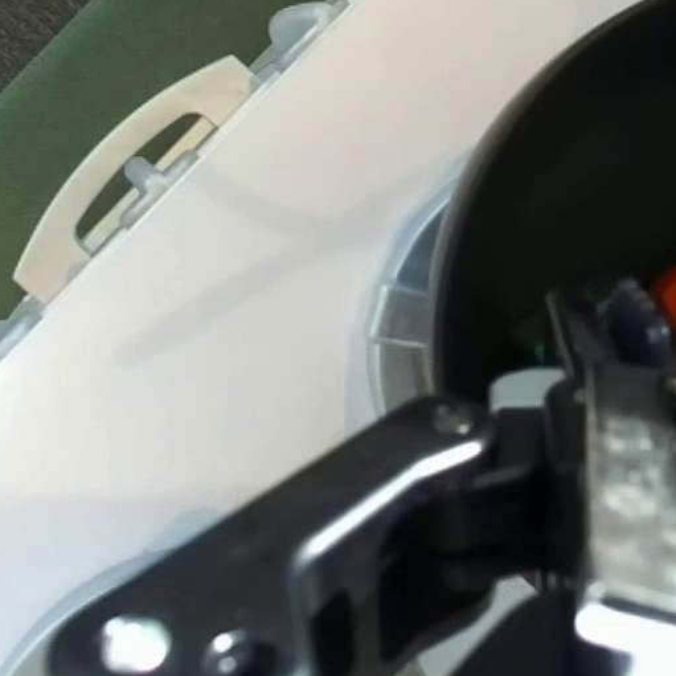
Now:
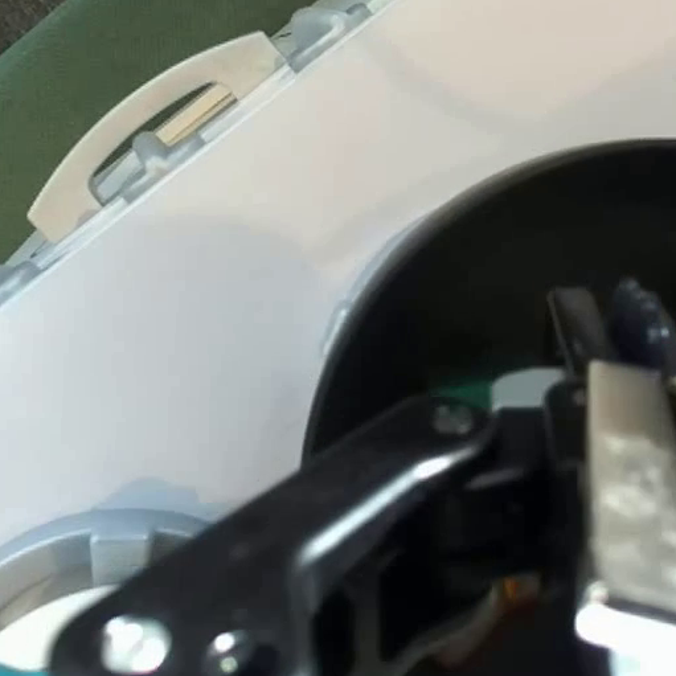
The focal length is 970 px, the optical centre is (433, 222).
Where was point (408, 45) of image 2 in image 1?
[402, 16]
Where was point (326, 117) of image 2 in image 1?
[330, 98]
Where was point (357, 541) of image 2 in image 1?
on the gripper
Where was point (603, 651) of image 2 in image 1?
on the gripper
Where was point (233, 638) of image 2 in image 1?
on the gripper
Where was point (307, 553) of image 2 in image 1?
on the gripper
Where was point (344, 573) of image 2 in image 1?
on the gripper
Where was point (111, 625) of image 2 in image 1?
on the gripper
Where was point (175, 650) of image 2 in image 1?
on the gripper
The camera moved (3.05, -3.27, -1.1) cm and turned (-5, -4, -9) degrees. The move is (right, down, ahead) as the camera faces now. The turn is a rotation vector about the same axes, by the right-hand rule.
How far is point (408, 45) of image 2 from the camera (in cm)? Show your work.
Same point in image 1: (402, 16)
Lens distortion: small
With the camera's turn undone = (402, 16) rotated by (5, 4, 9) degrees = (510, -71)
Disparity in y = -71 - 45 = -116 px
Pixels from centre = -71 - 222 = -293 px
Depth = (focal length * move down - pixels from centre * move ahead) / disparity = (970 * (-3.27) - (-293) * (-1.1)) / (-116) = (-3171.9 - 322.3) / (-116) = -3494.2 / (-116) = 30.1 cm
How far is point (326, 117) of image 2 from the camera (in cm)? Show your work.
Same point in image 1: (330, 98)
Lens distortion: small
With the camera's turn undone = (330, 98) rotated by (5, 4, 9) degrees = (424, 2)
Disparity in y = 2 - 117 = -115 px
Pixels from centre = 2 - 222 = -220 px
Depth = (focal length * move down - pixels from centre * move ahead) / disparity = (970 * (-3.27) - (-220) * (-1.1)) / (-115) = (-3171.9 - 242) / (-115) = -3413.9 / (-115) = 29.7 cm
